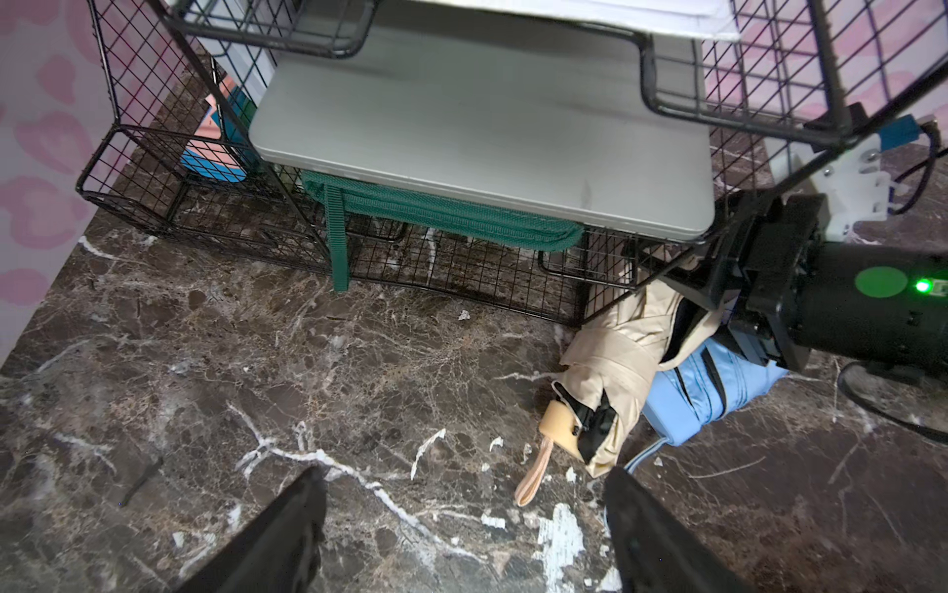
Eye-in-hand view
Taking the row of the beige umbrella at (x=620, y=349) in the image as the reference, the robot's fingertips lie below it.
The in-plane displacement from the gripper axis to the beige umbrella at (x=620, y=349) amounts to 110mm right and 48mm down.
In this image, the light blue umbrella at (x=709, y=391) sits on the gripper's right.
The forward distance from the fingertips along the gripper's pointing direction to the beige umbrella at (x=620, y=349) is 128mm.
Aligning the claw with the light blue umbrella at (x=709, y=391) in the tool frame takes 185mm right and 85mm down.
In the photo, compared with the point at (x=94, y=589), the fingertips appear higher.
